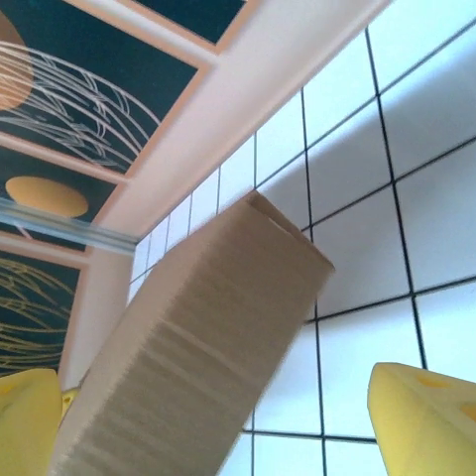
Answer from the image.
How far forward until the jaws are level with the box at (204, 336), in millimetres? 55 millimetres.
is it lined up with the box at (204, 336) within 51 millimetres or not Yes.
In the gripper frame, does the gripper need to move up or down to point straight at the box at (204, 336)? Down.
